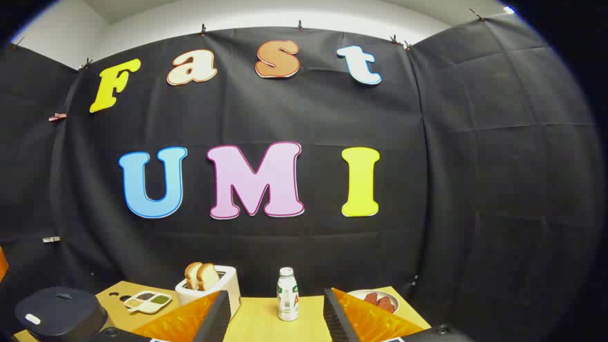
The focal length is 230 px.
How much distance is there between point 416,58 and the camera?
1051 mm

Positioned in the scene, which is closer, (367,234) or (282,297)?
(282,297)

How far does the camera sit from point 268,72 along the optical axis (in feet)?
3.073

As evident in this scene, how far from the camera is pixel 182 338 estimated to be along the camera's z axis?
61 mm

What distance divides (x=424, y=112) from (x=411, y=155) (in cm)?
32.4

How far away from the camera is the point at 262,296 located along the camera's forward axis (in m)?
0.758

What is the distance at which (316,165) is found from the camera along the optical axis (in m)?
0.879

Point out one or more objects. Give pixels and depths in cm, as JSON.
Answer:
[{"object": "divided dish", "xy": [146, 300], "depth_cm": 48.4}, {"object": "small bottle", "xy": [288, 294], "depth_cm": 52.7}]

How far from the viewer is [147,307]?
44.7 cm

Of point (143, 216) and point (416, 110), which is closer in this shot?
point (143, 216)

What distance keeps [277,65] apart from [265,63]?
5.9 centimetres

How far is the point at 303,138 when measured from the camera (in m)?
0.891

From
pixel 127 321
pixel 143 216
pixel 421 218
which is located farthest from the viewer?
pixel 421 218

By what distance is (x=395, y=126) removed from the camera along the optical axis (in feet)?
3.171

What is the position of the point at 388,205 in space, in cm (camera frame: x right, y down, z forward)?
(36.7, 15.8, 89.8)

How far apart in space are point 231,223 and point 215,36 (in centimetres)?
108.7

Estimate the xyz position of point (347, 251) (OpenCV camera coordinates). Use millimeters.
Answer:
(187, 366, 840)

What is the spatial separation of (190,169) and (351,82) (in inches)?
33.59
